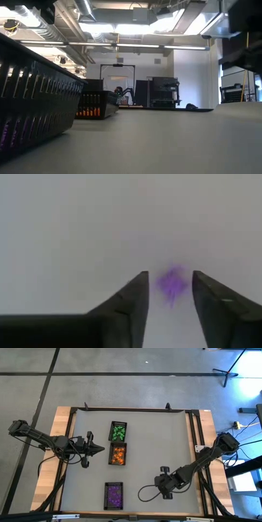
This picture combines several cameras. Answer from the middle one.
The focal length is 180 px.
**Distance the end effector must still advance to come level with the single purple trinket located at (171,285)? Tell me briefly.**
I'd say 2.7 centimeters.

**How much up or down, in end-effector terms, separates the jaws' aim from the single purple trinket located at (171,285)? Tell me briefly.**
Approximately 2.0 centimeters down.

